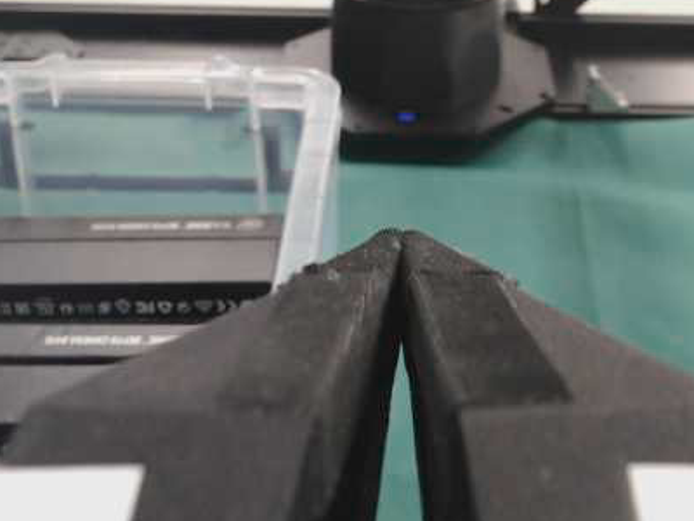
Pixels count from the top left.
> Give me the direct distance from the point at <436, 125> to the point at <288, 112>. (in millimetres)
233
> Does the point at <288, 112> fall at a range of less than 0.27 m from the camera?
no
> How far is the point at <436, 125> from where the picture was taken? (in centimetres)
72.2
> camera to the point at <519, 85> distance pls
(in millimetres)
768
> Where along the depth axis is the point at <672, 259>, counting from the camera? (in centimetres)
61.4
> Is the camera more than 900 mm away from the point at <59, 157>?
no
